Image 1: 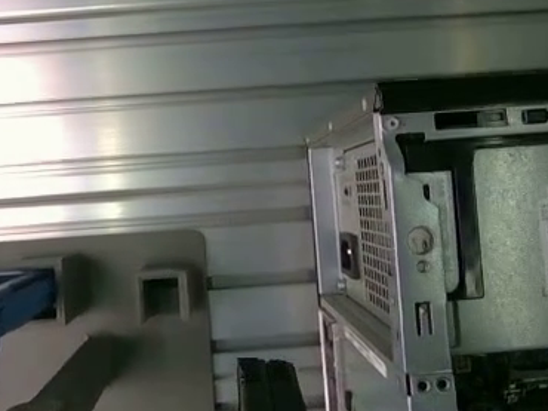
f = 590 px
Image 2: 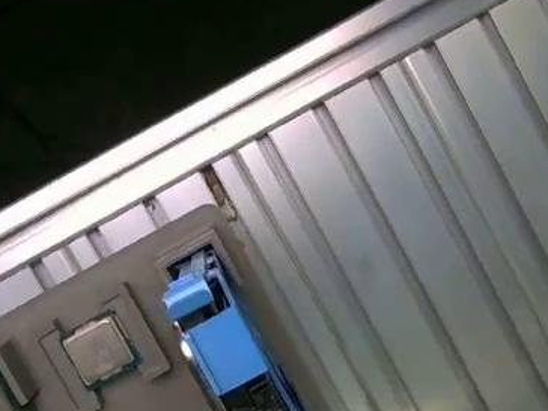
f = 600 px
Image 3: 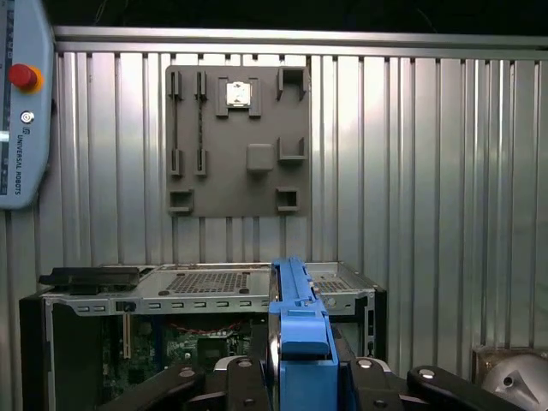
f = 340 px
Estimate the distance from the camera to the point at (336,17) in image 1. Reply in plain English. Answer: I'd say 378 mm.
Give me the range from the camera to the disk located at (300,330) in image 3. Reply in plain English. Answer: Looks like 122 mm.
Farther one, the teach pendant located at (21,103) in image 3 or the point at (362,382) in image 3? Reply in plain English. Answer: The teach pendant located at (21,103) in image 3, it's more distant.
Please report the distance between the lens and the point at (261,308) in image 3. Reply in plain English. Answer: Maybe 333 mm.
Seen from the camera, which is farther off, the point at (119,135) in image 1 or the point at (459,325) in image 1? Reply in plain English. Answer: The point at (119,135) in image 1, it's more distant.
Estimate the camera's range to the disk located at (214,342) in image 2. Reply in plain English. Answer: Looks like 208 mm.
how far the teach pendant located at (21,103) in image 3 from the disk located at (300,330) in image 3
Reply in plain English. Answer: I'd say 505 mm.
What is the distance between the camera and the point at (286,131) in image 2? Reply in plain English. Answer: Roughly 368 mm.
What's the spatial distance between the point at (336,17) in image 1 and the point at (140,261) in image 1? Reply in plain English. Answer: Roughly 201 mm.
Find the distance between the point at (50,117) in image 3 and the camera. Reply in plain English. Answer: Close to 455 mm.
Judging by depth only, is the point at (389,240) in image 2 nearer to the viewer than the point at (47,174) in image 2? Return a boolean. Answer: true
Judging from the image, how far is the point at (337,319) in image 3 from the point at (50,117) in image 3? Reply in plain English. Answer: About 452 mm apart.
